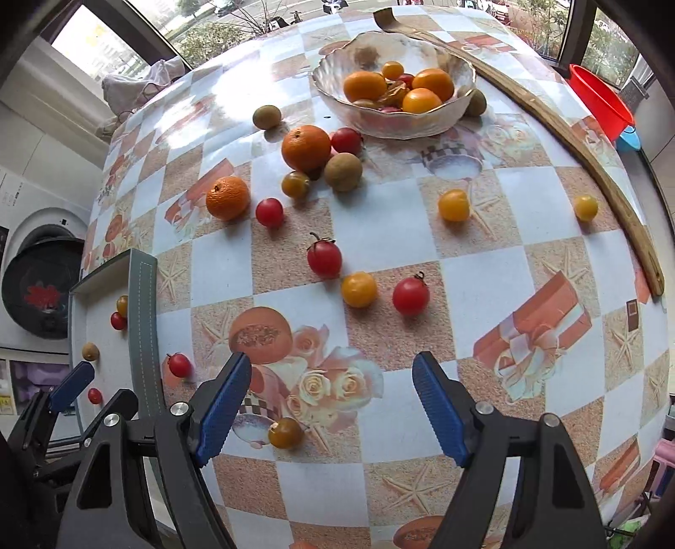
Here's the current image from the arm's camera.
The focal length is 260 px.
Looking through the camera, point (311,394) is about 6 in away.
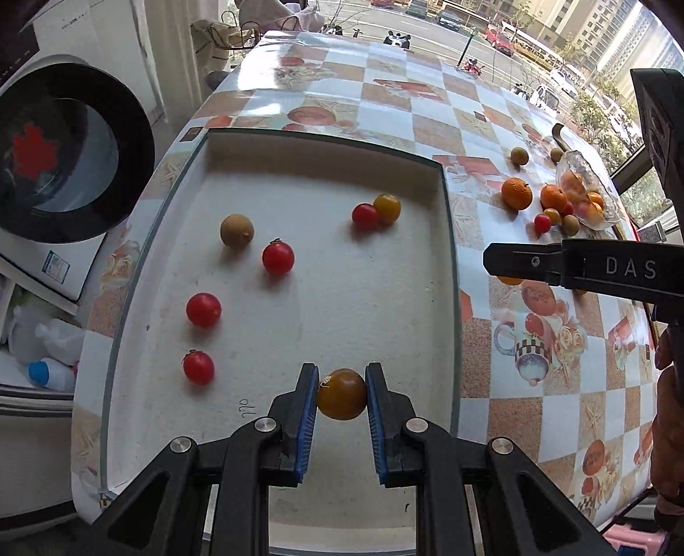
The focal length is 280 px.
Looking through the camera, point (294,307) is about 7 in away.
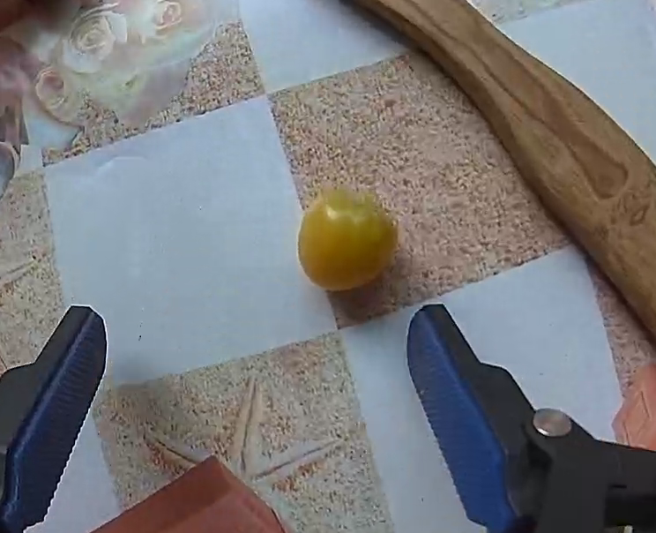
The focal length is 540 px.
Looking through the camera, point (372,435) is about 5 in away.
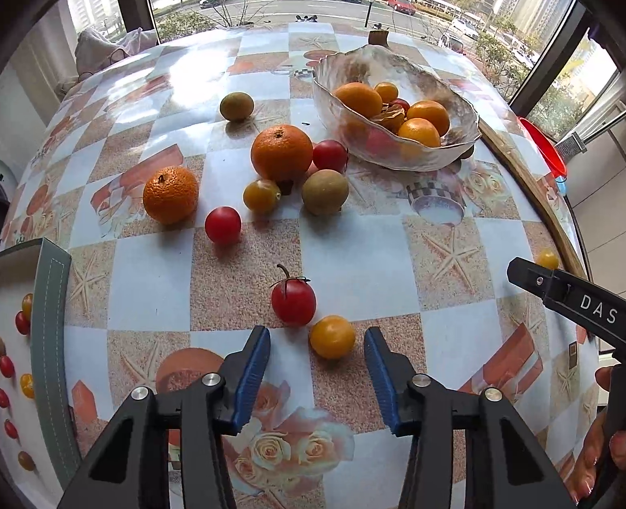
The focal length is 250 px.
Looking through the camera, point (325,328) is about 4 in away.
